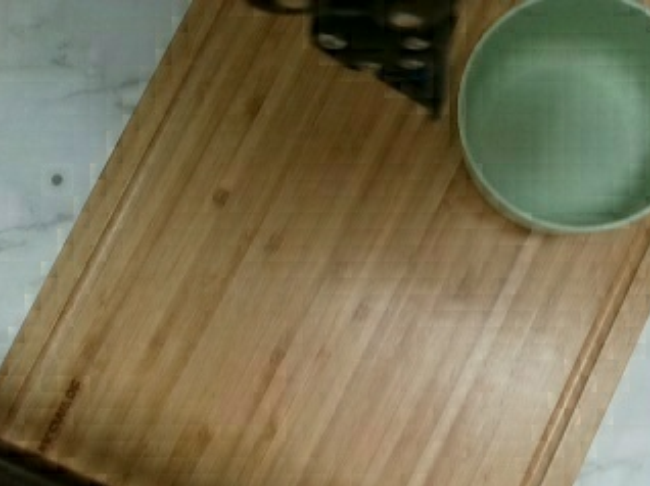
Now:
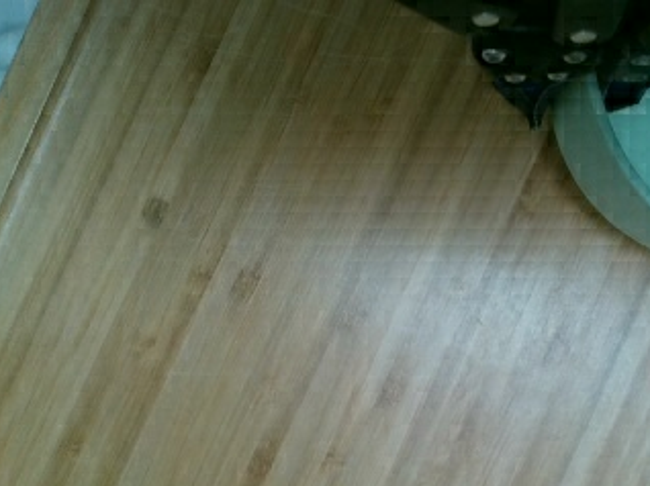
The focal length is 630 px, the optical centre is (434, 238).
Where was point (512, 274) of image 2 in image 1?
[438, 242]
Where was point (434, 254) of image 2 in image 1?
[390, 229]
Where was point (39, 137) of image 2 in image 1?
[152, 150]
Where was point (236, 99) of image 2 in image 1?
[273, 131]
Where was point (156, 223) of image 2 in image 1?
[221, 204]
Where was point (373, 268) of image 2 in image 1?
[352, 236]
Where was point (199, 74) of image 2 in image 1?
[252, 116]
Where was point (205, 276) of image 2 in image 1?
[249, 238]
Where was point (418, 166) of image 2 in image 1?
[382, 175]
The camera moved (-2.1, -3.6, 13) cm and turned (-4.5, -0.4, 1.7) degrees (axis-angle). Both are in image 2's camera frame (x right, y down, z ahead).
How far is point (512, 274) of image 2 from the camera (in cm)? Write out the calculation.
Match in image 1: (438, 242)
Lens distortion: small
With the camera's turn undone = (438, 242) rotated by (4.5, 0.4, -1.7) degrees = (442, 192)
Parallax in y = 192 - 274 = -82 px
Pixels from centre = 192 - 238 = -46 px
Depth = (focal length · move down - pixels from centre · move ahead) / parallax = (630 · (-3.6) - (-46) · 13) / (-82) = (-2268 - (-598)) / (-82) = -1670 / (-82) = 20.4 cm
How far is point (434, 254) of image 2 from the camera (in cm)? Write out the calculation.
Match in image 1: (390, 229)
Lens distortion: small
With the camera's turn undone = (390, 229) rotated by (4.5, 0.4, -1.7) degrees = (393, 181)
Parallax in y = 181 - 254 = -73 px
Pixels from centre = 181 - 238 = -57 px
Depth = (focal length · move down - pixels from centre · move ahead) / parallax = (630 · (-3.6) - (-57) · 13) / (-73) = (-2268 - (-741)) / (-73) = -1527 / (-73) = 20.9 cm
